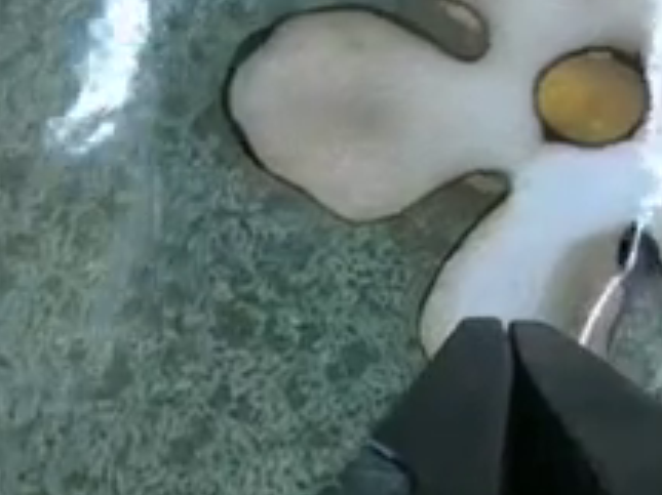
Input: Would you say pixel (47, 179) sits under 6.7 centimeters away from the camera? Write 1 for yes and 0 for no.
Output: 0
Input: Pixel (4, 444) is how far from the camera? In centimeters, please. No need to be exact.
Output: 13 centimeters
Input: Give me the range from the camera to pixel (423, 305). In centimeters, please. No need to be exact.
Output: 13 centimeters
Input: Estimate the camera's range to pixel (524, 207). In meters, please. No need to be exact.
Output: 0.13 meters
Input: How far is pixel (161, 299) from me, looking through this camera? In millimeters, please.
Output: 134 millimeters
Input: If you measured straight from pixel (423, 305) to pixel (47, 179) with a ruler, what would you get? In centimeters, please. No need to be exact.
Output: 5 centimeters
